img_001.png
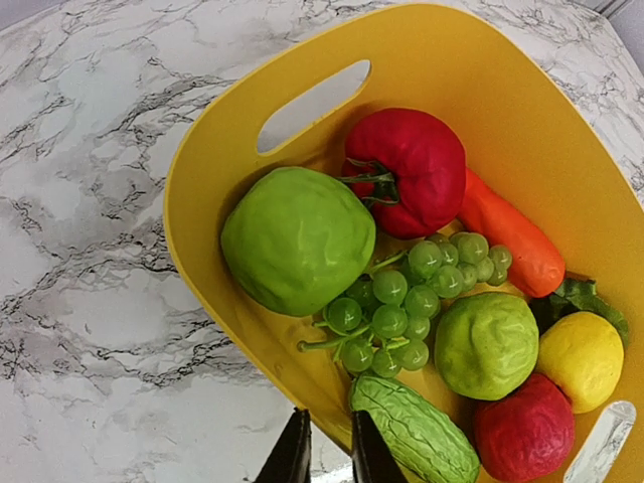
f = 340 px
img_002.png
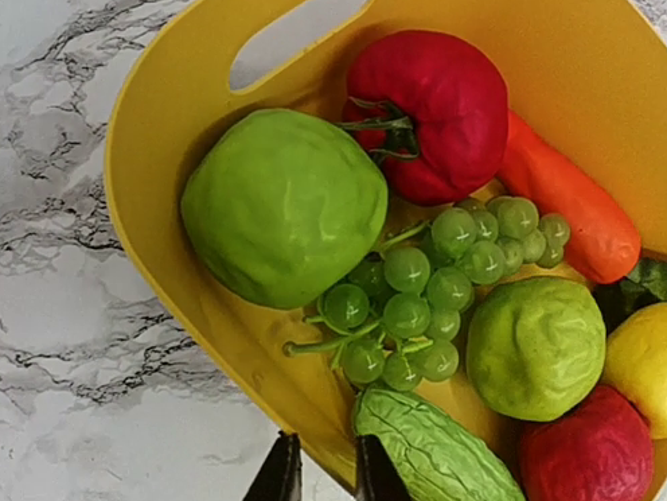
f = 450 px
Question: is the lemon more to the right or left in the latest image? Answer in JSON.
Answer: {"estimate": "right"}

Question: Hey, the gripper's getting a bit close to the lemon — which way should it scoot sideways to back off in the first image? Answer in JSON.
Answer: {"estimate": "left"}

